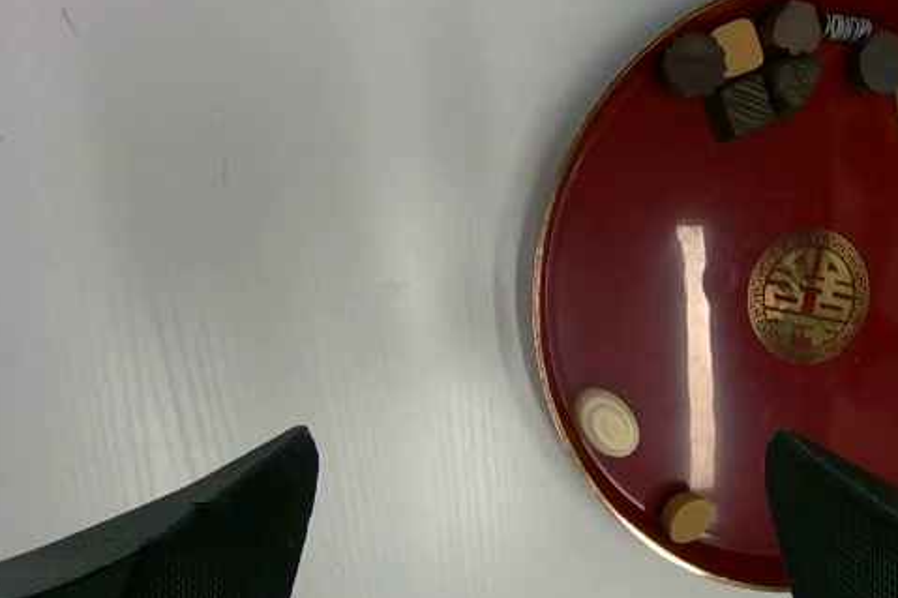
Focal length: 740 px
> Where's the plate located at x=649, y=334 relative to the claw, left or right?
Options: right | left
right
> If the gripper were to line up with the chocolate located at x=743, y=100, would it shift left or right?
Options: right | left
right
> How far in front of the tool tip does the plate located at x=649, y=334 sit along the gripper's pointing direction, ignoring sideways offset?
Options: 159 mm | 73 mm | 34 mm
159 mm
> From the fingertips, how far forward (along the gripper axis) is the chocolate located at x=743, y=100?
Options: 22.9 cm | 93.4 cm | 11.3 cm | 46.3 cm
22.9 cm
